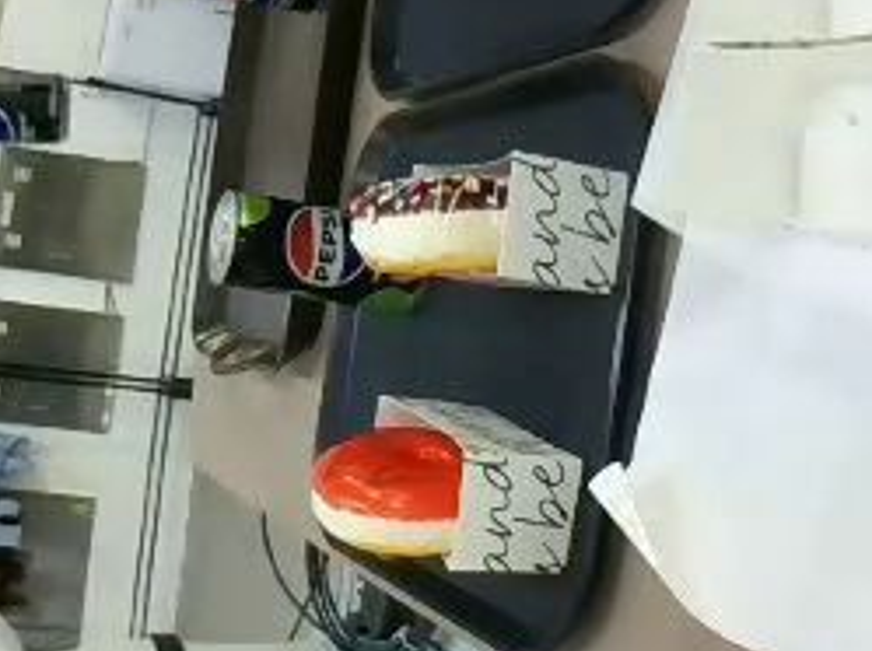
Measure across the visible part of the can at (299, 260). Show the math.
Real size ≈ 4.8 cm
Edges: (294, 292), (308, 206)
Size in the image = √((308 - 294)² + (292 - 206)²) = 87 px
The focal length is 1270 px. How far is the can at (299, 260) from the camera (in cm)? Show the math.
Depth = focal length · real size / size in the image = 1270 · 4.8 / 87 = 70.1 cm
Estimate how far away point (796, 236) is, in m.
0.39
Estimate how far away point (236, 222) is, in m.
0.68
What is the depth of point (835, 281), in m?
0.38
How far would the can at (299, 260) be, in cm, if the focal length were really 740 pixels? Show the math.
Depth = focal length · real size / size in the image = 740 · 4.8 / 87 = 40.8 cm
